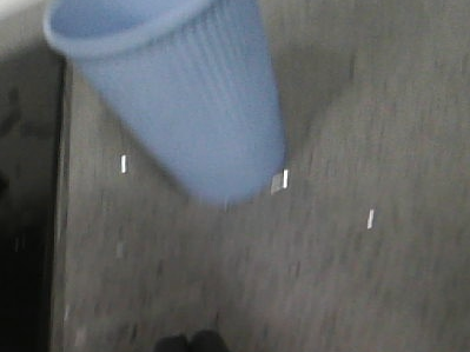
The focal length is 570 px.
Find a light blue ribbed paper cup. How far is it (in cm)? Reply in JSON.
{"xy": [160, 27], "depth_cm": 17.3}
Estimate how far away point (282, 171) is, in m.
0.27
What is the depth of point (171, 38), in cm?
17.6
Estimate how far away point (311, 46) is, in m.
0.32
